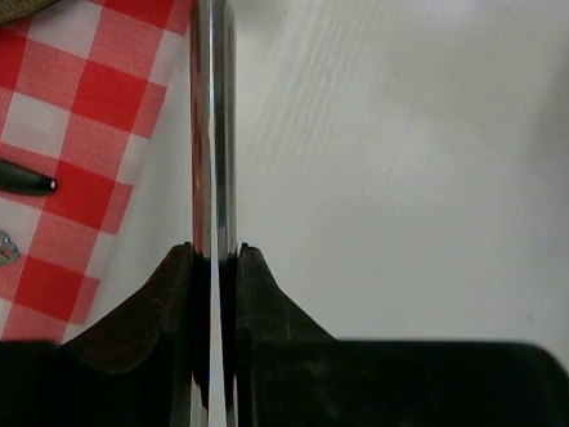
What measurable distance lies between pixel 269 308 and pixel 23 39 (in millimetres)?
226

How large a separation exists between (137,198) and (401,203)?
6.25 inches

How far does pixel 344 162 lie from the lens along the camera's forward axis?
0.30 meters

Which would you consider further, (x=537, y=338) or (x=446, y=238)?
(x=537, y=338)

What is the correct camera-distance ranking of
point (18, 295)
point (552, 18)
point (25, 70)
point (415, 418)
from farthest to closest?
1. point (552, 18)
2. point (18, 295)
3. point (25, 70)
4. point (415, 418)

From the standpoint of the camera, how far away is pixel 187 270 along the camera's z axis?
0.12m

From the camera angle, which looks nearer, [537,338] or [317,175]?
[317,175]

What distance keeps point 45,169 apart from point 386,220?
201 mm

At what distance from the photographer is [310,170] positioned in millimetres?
300

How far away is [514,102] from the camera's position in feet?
1.05

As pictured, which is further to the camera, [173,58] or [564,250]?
[564,250]

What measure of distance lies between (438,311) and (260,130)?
6.53 inches

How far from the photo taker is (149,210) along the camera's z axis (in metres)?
0.28

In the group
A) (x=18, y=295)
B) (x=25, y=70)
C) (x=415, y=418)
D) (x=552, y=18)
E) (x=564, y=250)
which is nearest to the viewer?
(x=415, y=418)

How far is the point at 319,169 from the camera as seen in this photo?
301 millimetres

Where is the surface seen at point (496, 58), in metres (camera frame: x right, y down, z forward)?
(0.128, -0.094, 0.311)

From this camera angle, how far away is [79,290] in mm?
279

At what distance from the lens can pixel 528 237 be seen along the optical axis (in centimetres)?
34.1

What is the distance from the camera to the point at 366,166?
1.006 ft

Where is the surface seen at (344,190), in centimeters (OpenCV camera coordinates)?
(3.5, -1.4, 30.7)

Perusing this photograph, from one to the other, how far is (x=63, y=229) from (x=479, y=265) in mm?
258

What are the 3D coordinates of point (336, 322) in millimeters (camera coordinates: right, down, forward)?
(32, 68, 323)

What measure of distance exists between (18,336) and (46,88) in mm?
141
